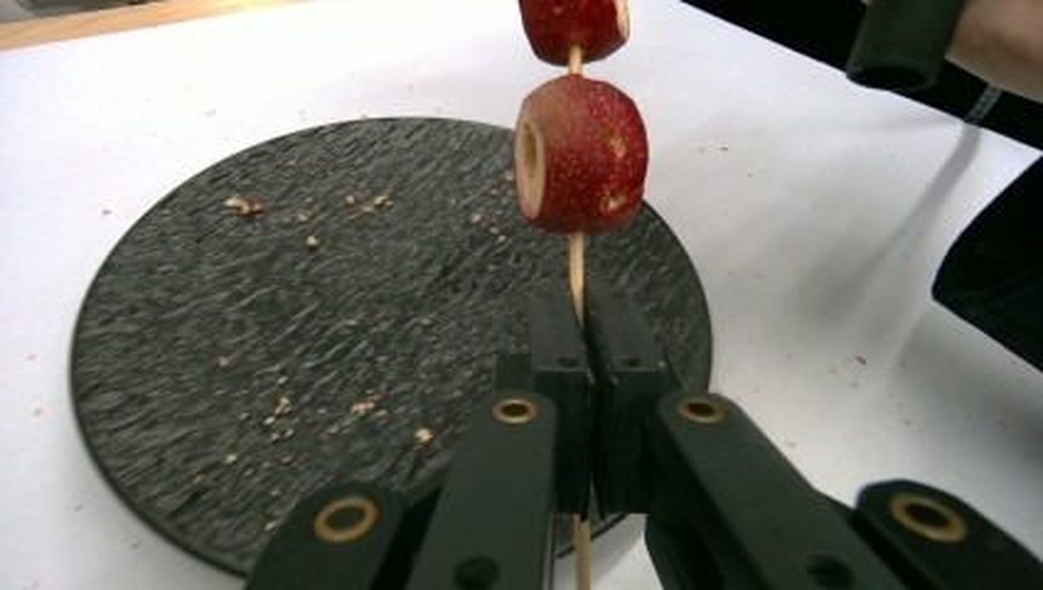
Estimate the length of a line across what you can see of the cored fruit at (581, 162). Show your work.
Physical size ≈ 2.4 cm
Edges: (581, 77), (581, 229)
Size in the image = 229 - 77 = 152 px
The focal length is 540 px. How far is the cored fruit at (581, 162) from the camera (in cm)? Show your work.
Distance = focal length · physical size / size in the image = 540 · 2.4 / 152 = 8.5 cm
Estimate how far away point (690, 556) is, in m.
0.065
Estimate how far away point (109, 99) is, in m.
0.280
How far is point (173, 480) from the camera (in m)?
0.135
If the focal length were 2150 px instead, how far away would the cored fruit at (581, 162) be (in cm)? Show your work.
Distance = focal length · physical size / size in the image = 2150 · 2.4 / 152 = 33.9 cm
